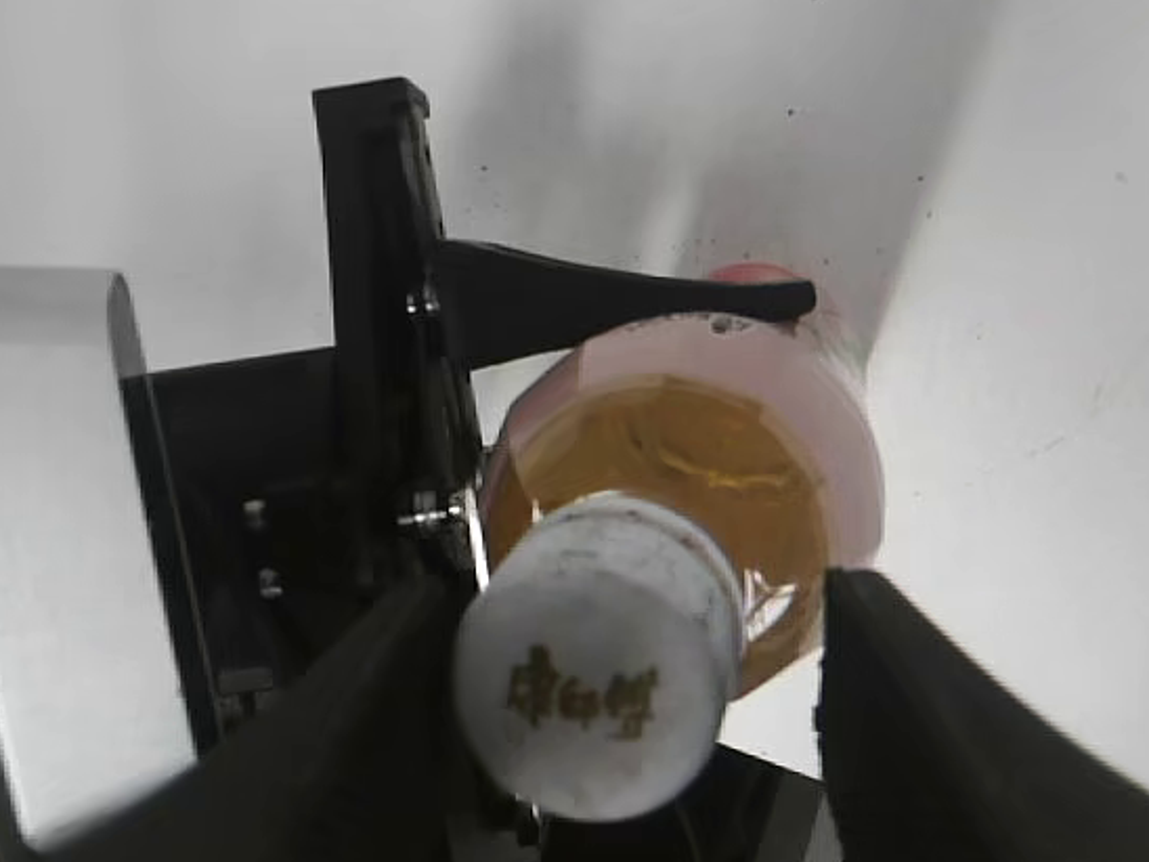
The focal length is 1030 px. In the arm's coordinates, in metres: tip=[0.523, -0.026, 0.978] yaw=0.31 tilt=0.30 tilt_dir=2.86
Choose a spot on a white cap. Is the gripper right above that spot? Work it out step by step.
White cap: at (602, 640)
Going straight down, the gripper lands at: (636, 651)
Error right in the picture ≈ 0.002 m
Error up in the picture ≈ 0.013 m
Picture right, in the arm's axes = (cos(yaw), sin(yaw)) = (cos(0.31), sin(0.31)) = (0.952, 0.305)
Picture up, in the arm's axes = (-sin(yaw), cos(yaw)) = (-0.305, 0.952)
Move = error right × picture right + error up × picture up = 0.002 × (0.952, 0.305) + 0.013 × (-0.305, 0.952) = (-0.002, 0.013) m
New position = tip + move = (0.523, -0.026) + (-0.002, 0.013) = (0.521, -0.013) m
Length of the move = √((-0.002)² + 0.013²) = 0.013 m
Lined up (within 0.02 m)? 0.013 < 0.02, so yes
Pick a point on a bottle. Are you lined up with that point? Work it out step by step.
Bottle: at (680, 479)
Going straight down, the gripper lands at: (636, 651)
Error right in the picture ≈ 0.002 m
Error up in the picture ≈ 0.016 m
Picture right, in the arm's axes = (cos(yaw), sin(yaw)) = (cos(0.31), sin(0.31)) = (0.952, 0.305)
Picture up, in the arm's axes = (-sin(yaw), cos(yaw)) = (-0.305, 0.952)
Move = error right × picture right + error up × picture up = 0.002 × (0.952, 0.305) + 0.016 × (-0.305, 0.952) = (-0.003, 0.016) m
New position = tip + move = (0.523, -0.026) + (-0.003, 0.016) = (0.520, -0.010) m
Length of the move = √((-0.003)² + 0.016²) = 0.016 m
Lined up (within 0.02 m)? 0.016 < 0.02, so yes
